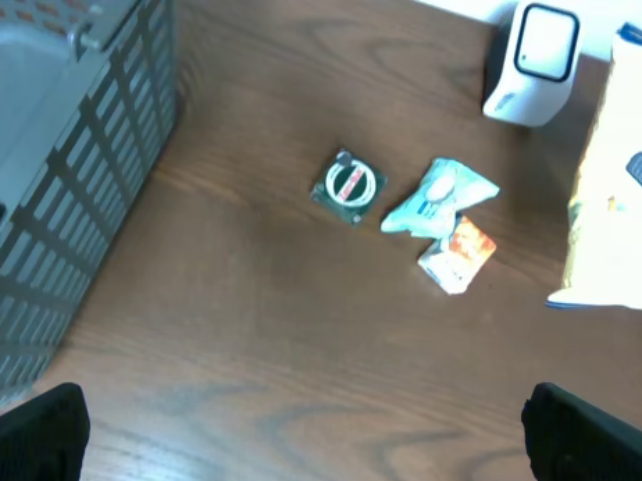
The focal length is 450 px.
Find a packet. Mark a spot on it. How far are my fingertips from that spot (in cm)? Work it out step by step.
Where the fingertips would meet: pixel (297, 410), depth: about 9.5 cm
Packet: pixel (455, 188), depth: about 49.4 cm
Ahead = object depth - fingertip depth = 49.4 - 9.5 = 39.9 cm
Right of the fingertips: about 16.9 cm
Down from the fingertips: about -10.2 cm
Total distance = sqrt(ahead^2 + right^2 + down^2) = sqrt(39.9^2 + 16.9^2 + (-10.2)^2) = 44.5 cm
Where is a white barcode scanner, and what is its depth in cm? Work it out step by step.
Pixel: (535, 49)
Opposite edges: (490, 53), (575, 74)
Span in the image = sqrt((575 - 490)^2 + (74 - 53)^2) = 88 px
Real span: about 10.2 cm
Depth = focal length * real span / span in the image = 450 * 10.2 / 88 = 52.2 cm
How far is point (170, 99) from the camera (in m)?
0.411
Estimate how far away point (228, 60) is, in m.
0.539
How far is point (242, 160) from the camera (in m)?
0.510
